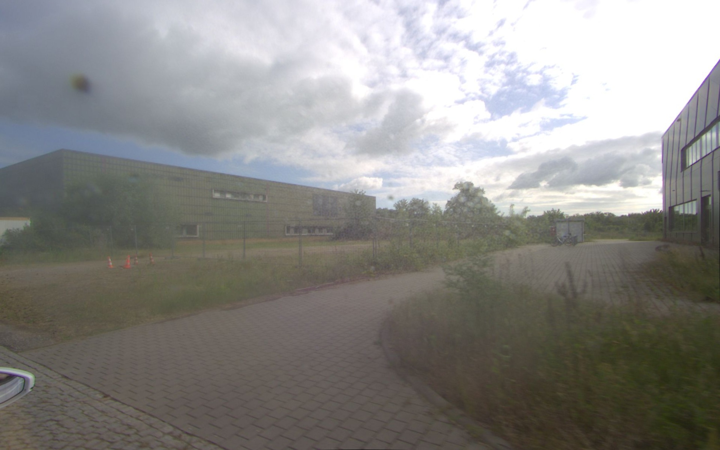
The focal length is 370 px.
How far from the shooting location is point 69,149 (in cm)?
3960

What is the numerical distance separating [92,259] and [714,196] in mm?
36671

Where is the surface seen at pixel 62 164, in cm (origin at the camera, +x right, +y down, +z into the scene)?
(-3230, -707, 3987)

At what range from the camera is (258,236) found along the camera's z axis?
62119mm

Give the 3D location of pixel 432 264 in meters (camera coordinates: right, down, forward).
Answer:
(3.22, 1.40, 16.35)

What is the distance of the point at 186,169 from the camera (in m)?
51.1

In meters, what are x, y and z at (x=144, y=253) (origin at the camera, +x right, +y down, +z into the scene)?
(-14.56, 1.41, 24.80)

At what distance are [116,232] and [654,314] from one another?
3461 cm

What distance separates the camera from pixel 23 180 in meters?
46.0

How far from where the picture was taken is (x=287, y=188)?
6810 centimetres

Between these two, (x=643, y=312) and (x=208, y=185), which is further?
(x=208, y=185)

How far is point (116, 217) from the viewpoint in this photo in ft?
96.0

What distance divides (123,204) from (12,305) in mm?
24840

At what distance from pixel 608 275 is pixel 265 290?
32.8 ft

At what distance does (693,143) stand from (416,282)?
93.2 ft

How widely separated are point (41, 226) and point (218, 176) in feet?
95.4

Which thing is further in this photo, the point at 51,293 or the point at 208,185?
the point at 208,185

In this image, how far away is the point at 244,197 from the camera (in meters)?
63.9

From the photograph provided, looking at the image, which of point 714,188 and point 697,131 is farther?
point 697,131

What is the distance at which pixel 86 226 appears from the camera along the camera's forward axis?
2680 cm

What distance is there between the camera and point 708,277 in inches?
301

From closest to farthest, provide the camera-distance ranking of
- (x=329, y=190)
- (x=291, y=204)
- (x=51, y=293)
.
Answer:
(x=51, y=293) → (x=291, y=204) → (x=329, y=190)

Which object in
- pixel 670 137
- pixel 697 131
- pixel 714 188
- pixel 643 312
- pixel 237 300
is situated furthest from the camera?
pixel 670 137
